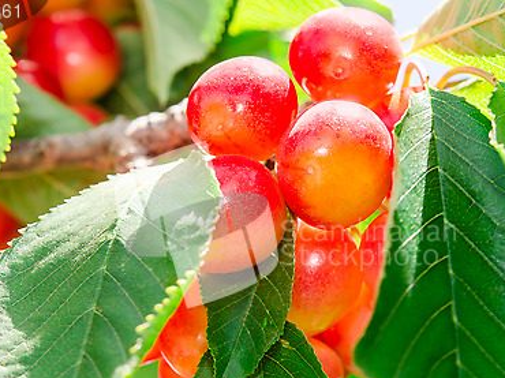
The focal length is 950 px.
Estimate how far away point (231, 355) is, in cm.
16.3
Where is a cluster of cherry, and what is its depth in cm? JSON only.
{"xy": [305, 183], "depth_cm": 16.4}
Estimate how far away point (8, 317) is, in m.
0.157
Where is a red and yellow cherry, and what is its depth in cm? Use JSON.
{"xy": [336, 164], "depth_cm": 16.3}
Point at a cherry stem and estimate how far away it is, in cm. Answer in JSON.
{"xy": [466, 70], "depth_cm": 19.3}
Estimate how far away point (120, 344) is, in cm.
14.8
